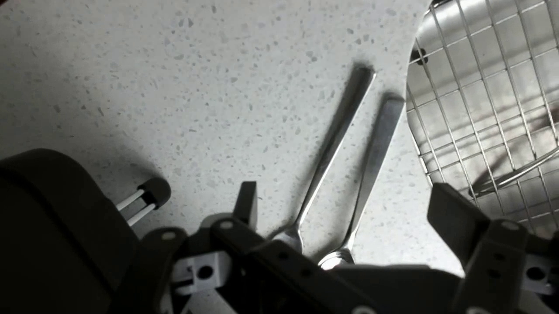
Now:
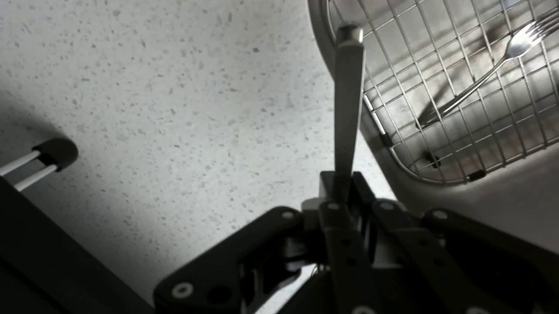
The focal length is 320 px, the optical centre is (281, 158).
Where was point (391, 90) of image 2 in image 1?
[446, 155]
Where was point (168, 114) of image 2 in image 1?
[258, 169]
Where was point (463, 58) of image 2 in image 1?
[525, 134]
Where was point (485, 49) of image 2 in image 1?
[549, 128]
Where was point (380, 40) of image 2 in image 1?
[442, 108]
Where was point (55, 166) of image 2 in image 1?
[154, 205]
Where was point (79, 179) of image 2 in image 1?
[164, 215]
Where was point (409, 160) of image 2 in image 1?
hidden
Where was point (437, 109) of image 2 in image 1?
[494, 179]
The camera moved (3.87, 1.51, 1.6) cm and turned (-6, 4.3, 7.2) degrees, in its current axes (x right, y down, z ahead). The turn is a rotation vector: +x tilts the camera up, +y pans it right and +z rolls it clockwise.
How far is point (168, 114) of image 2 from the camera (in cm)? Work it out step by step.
Match in image 1: (258, 169)
Lens distortion: small
Without the rotation = (258, 169) rotated by (6, -4.3, -7.2) degrees = (233, 140)
Shift in x = 233 - 168 = 65 px
Pixels from centre = 233 - 281 = -48 px
Depth = (focal length · move right - pixels from centre · move ahead) / shift = (320 · 3.87 - (-48) · 1.6) / 65 = (1238.4 - (-76.8)) / 65 = 1315.2 / 65 = 20.2 cm
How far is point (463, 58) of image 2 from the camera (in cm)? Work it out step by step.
Match in image 1: (525, 134)
Lens distortion: small
Without the rotation = (525, 134) rotated by (6, -4.3, -7.2) degrees = (486, 74)
Shift in x = 486 - 463 = 23 px
Pixels from centre = 486 - 281 = 205 px
Depth = (focal length · move right - pixels from centre · move ahead) / shift = (320 · 3.87 - 205 · 1.6) / 23 = (1238.4 - 328) / 23 = 910.4 / 23 = 39.6 cm
